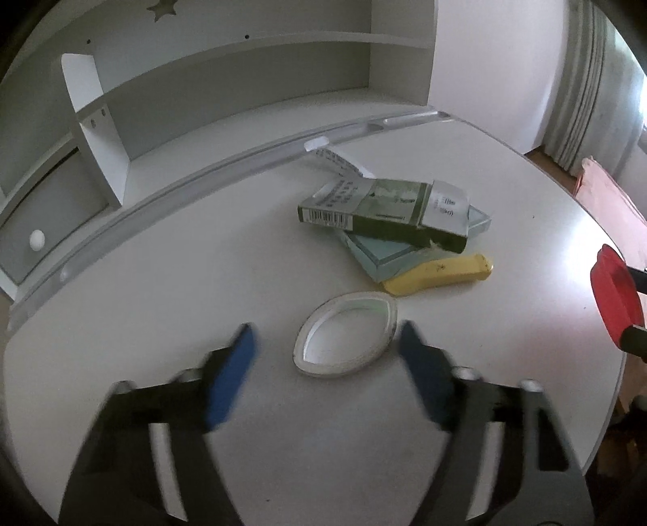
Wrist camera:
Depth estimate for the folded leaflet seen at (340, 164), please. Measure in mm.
203 mm

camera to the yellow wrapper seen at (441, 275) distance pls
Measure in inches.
5.1 in

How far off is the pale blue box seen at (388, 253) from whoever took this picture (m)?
0.127 m

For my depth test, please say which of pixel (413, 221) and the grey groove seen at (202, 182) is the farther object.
the grey groove seen at (202, 182)

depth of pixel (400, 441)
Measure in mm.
90 mm

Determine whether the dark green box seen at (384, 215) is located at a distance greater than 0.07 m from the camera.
yes

